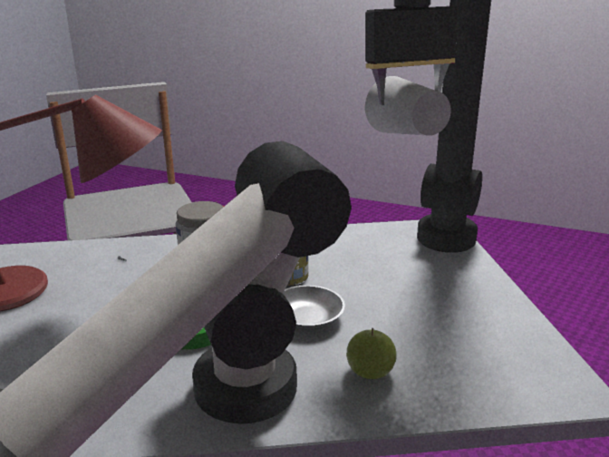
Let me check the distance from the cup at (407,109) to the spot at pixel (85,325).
44.6cm
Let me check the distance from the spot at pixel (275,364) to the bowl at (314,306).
19.2cm
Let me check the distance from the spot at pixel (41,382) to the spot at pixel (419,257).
73.9cm
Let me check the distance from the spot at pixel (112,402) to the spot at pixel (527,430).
47.7cm
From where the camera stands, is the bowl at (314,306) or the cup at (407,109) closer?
the cup
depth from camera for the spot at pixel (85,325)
49.6cm
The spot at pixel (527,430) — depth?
69.5cm
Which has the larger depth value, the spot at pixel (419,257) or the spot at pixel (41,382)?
the spot at pixel (419,257)
